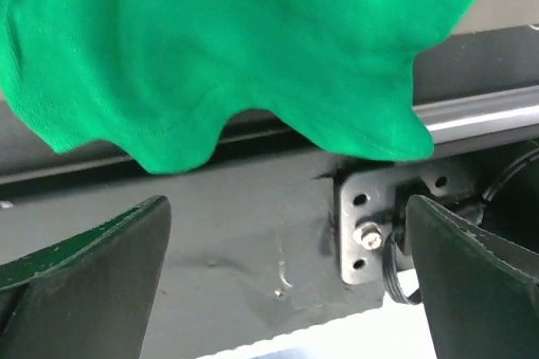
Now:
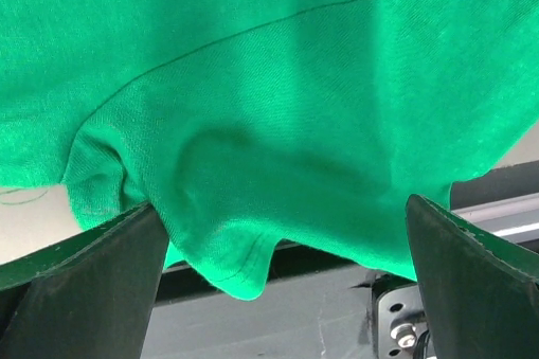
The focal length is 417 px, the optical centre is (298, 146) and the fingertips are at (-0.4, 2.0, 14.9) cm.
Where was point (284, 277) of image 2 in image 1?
[237, 160]
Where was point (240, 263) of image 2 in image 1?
[184, 110]
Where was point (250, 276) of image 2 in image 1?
[195, 132]
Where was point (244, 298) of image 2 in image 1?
[186, 164]
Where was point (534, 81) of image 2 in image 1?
out of view
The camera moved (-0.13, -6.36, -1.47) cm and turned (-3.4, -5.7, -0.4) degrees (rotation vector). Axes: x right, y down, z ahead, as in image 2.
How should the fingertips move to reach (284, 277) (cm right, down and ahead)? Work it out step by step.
Same point in image 1: (237, 160)
Lens distortion: small
Corrected for the turn = (237, 160) rotated by (3.4, 5.7, 0.4) degrees = (279, 135)
Disparity in y = 135 − 277 = -142 px
Pixels from centre = 135 − 146 = -11 px
Depth = (focal length × move down − pixels from centre × move ahead) / disparity = (417 × (-6.36) − (-11) × (-1.47)) / (-142) = (-2652.12 − 16.17) / (-142) = -2668.29 / (-142) = 18.8 cm
Right of the camera = (x − centre x) × depth / focal length = (284 − 298) × 18.8 / 417 = -0.6 cm
Down from the camera = (y − centre y) × depth / focal length = (277 − 146) × 18.8 / 417 = 5.9 cm
Offset = (right, down, depth) − fingertips = (-0.6, 5.9, 18.8) − (-0.4, 2.0, 14.9) = (-0.2, 3.9, 3.9) cm
Would the fingertips close on that exact spot? no
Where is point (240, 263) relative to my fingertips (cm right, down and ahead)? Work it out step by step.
Same point in image 1: (184, 110)
Lens distortion: small
Corrected for the turn = (184, 110) rotated by (3.4, 5.7, 0.4) degrees = (227, 85)
Disparity in y = 85 − 263 = -178 px
Pixels from centre = 85 − 146 = -61 px
Depth = (focal length × move down − pixels from centre × move ahead) / disparity = (417 × (-6.36) − (-61) × (-1.47)) / (-178) = (-2652.12 − 89.67) / (-178) = -2741.79 / (-178) = 15.4 cm
Right of the camera = (x − centre x) × depth / focal length = (240 − 298) × 15.4 / 417 = -2.1 cm
Down from the camera = (y − centre y) × depth / focal length = (263 − 146) × 15.4 / 417 = 4.3 cm
Offset = (right, down, depth) − fingertips = (-2.1, 4.3, 15.4) − (-0.4, 2.0, 14.9) = (-1.7, 2.3, 0.5) cm
Would the fingertips close on that exact spot? no
